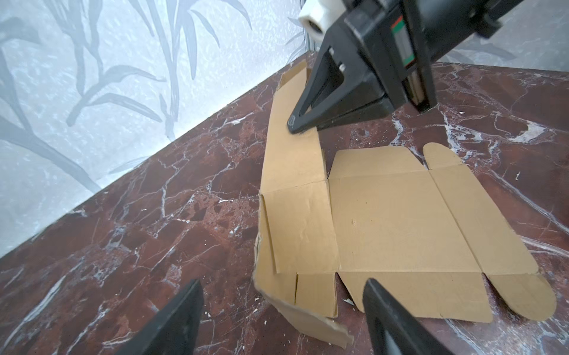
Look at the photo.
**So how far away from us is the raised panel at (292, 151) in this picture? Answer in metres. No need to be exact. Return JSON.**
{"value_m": 0.16}

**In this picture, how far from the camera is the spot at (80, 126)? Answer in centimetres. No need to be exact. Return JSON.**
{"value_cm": 42}

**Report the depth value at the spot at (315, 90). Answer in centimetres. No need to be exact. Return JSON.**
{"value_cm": 17}

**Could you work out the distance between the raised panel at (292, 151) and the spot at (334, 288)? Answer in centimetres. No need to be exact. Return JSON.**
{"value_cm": 16}

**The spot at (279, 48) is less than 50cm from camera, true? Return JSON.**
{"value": false}

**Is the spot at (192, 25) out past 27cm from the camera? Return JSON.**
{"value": true}

